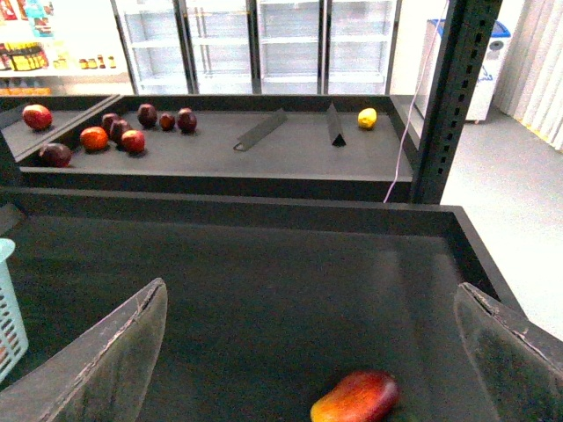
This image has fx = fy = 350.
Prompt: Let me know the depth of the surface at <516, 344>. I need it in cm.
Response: ~7.6 centimetres.

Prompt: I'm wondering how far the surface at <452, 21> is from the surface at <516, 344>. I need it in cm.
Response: ~69.4 centimetres.

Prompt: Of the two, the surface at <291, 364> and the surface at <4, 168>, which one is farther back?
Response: The surface at <4, 168>.

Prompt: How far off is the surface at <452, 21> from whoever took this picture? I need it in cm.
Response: ~60.9 centimetres.

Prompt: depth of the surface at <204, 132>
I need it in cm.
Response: ~133.3 centimetres.

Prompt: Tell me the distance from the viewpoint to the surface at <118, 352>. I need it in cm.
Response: ~7.3 centimetres.

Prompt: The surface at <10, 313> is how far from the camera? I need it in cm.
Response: ~50.8 centimetres.

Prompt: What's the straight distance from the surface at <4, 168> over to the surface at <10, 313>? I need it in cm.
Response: ~54.9 centimetres.

